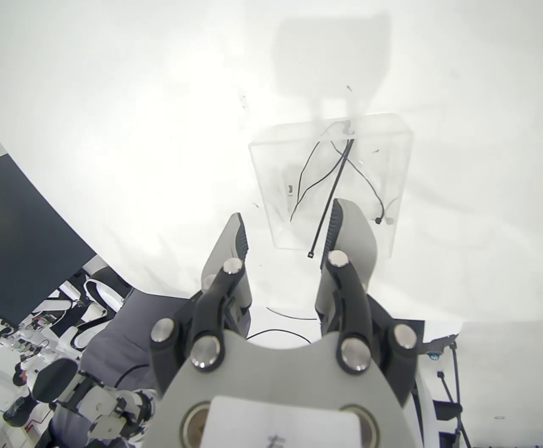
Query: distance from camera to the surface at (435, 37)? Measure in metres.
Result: The surface at (435, 37) lies at roughly 0.102 m from the camera.
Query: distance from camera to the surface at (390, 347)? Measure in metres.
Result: The surface at (390, 347) lies at roughly 0.063 m from the camera.
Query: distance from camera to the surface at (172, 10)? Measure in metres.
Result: The surface at (172, 10) lies at roughly 0.125 m from the camera.
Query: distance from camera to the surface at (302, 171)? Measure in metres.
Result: The surface at (302, 171) lies at roughly 0.173 m from the camera.
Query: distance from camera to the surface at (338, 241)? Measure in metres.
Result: The surface at (338, 241) lies at roughly 0.095 m from the camera.
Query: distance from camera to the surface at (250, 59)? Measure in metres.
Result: The surface at (250, 59) lies at roughly 0.133 m from the camera.
